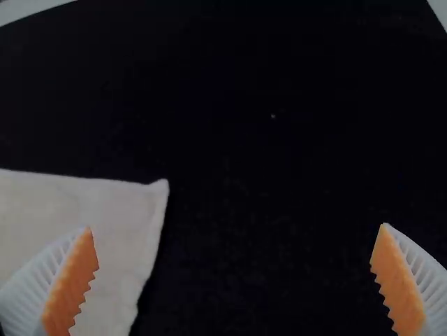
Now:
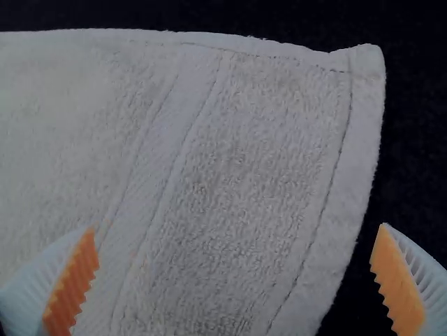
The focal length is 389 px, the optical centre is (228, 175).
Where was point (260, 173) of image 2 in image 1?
[121, 233]
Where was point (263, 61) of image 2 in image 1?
[122, 191]
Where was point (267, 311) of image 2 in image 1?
[126, 280]
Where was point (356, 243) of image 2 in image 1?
[157, 254]
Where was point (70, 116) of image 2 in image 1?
[42, 217]
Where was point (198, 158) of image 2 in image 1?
[99, 231]
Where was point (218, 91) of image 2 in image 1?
[105, 204]
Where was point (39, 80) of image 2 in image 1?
[21, 199]
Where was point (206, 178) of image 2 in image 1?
[102, 237]
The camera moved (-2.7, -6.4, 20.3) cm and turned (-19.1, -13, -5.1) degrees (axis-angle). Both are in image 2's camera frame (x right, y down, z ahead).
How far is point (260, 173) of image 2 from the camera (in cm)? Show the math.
Same point in image 1: (121, 233)
Lens distortion: too large to triangulate
Estimated depth ≈ 12.9 cm
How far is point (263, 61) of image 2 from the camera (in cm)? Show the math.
Same point in image 1: (122, 191)
Lens distortion: too large to triangulate
Estimated depth ≈ 14.3 cm
